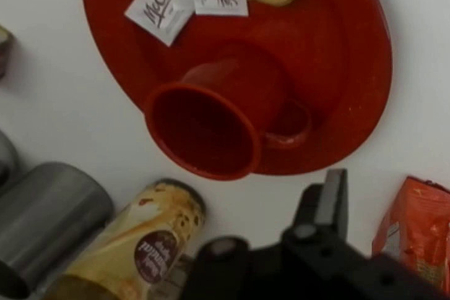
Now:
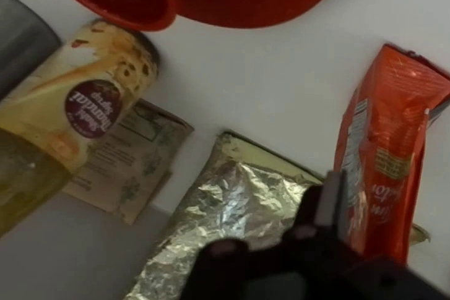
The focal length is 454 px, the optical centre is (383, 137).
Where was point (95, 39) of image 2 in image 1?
[158, 197]
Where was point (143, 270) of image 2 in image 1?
out of view
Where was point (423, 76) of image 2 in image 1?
[441, 198]
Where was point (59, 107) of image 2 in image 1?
[130, 256]
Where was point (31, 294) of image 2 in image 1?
out of view
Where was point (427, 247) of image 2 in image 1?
out of view
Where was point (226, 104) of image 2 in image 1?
hidden
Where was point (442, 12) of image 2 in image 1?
out of view
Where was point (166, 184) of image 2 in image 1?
out of view
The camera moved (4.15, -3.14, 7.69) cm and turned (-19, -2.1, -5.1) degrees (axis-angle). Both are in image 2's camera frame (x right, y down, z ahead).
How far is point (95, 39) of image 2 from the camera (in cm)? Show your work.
In image 1: (158, 197)
Lens distortion: small
Without the rotation = (158, 197) rotated by (19, 2.1, 5.1) degrees = (177, 26)
Disparity in x = 177 - 95 = 82 px
Pixels from centre = 177 - 383 = -206 px
Depth = (focal length * move right - pixels from centre * move ahead) / disparity = (454 * 4.15 - (-206) * 7.69) / 82 = (1884.1 - (-1584.14)) / 82 = 3468.24 / 82 = 42.3 cm
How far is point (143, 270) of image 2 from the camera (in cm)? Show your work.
In image 1: out of view, so can't triangulate
Depth ≈ 45.6 cm
